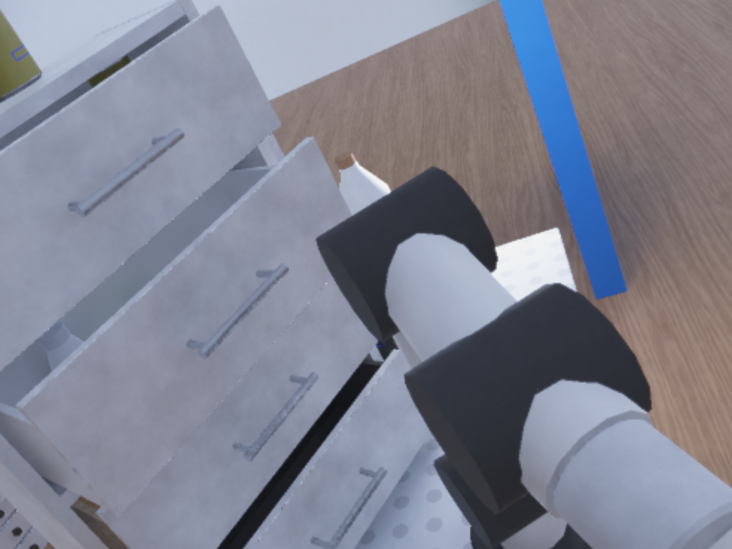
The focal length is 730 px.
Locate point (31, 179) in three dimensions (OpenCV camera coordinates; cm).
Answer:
(-27.8, -7.9, 58.7)

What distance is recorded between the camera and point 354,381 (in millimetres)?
1050

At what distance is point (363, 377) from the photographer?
102.8 cm

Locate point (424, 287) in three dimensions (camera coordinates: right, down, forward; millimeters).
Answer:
(42, 10, 528)

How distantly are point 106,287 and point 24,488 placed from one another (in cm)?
23.6

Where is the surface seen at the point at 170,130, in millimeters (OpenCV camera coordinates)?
(-188, -138, 687)

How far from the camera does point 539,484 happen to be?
1.365 ft

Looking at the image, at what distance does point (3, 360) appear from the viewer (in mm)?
570

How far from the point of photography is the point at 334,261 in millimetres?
595

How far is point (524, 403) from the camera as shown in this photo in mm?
428

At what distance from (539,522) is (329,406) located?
44.0 centimetres

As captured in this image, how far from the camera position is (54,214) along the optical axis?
0.601m

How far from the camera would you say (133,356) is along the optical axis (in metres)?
0.619

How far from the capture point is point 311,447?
1.076 m

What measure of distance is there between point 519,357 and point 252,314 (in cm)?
34.8

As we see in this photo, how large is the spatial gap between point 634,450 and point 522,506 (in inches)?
13.81
